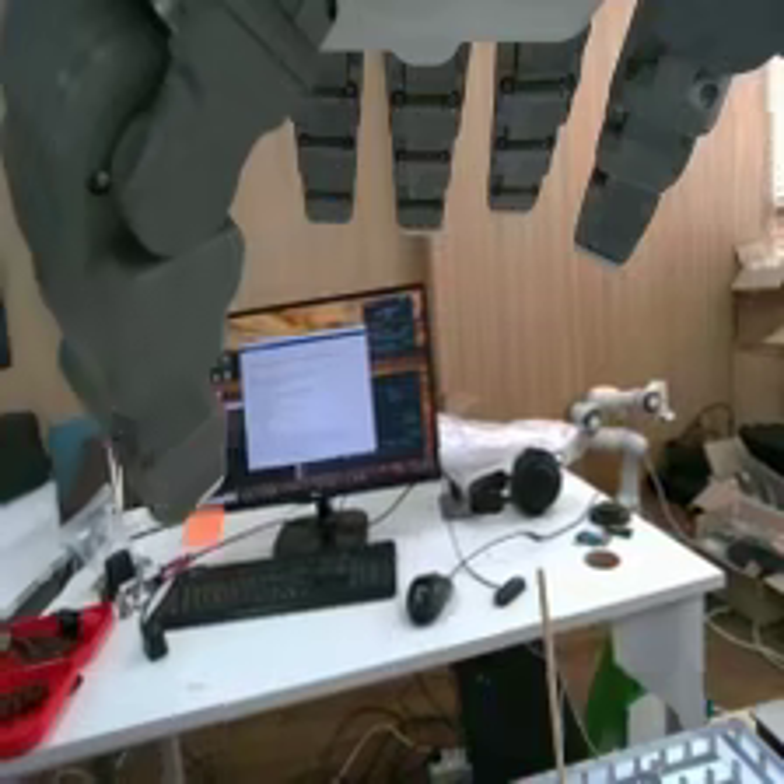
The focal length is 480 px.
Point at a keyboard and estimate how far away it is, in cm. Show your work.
Location: (337, 579)
Edge pixels: (163, 602), (392, 570)
Size in pixels = sqrt((392 - 163)^2 + (602 - 570)^2) = 231 px
Actual size: about 42.4 cm
Depth = focal length * actual size / size in pixels = 480 * 42.4 / 231 = 88.1 cm
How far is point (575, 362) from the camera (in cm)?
268.1
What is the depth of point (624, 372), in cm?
276.1
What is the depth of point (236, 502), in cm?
101.1
